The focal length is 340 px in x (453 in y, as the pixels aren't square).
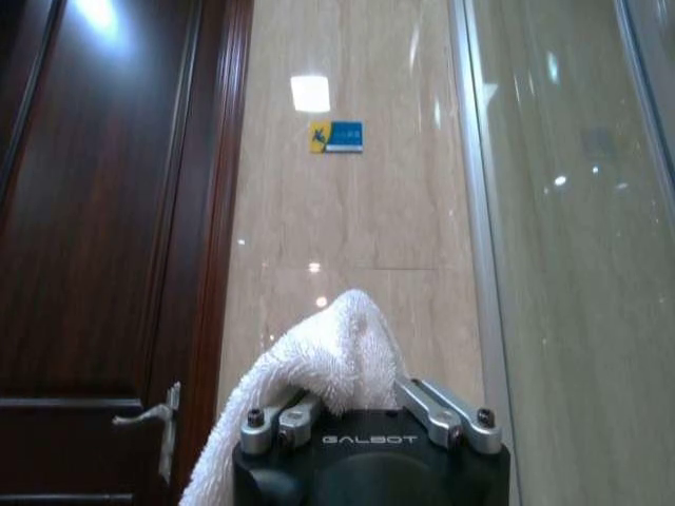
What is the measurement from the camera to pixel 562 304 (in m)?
0.694

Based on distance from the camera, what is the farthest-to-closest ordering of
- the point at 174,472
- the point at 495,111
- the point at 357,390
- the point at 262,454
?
the point at 495,111
the point at 174,472
the point at 357,390
the point at 262,454

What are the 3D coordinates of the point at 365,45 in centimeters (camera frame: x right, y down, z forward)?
(5.9, -39.8, 85.7)

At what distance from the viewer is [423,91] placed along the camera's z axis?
824 mm

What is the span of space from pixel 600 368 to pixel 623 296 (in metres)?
0.132

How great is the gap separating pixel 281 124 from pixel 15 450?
2.495ft

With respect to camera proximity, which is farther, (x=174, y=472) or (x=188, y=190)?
(x=188, y=190)

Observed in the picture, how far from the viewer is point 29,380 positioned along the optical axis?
28.99 inches

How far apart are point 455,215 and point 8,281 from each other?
3.394 feet

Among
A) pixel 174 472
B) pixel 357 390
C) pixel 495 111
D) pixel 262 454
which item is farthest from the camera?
pixel 495 111

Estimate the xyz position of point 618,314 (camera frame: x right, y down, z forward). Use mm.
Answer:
(564, 90, 691)

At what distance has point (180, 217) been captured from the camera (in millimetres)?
839

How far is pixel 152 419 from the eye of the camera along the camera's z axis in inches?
27.96

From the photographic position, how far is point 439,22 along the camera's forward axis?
877 mm

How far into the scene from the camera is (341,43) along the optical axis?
857 mm

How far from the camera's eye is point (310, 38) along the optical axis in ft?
2.826

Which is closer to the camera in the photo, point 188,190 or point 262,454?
point 262,454

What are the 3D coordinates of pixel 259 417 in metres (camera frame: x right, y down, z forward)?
(-0.030, 0.044, 0.124)

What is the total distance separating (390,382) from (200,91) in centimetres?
95.6

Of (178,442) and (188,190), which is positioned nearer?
(178,442)

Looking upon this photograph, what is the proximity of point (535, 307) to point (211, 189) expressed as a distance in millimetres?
701

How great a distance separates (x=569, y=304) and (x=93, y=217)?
43.34 inches

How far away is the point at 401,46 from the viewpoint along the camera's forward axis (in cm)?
85.7
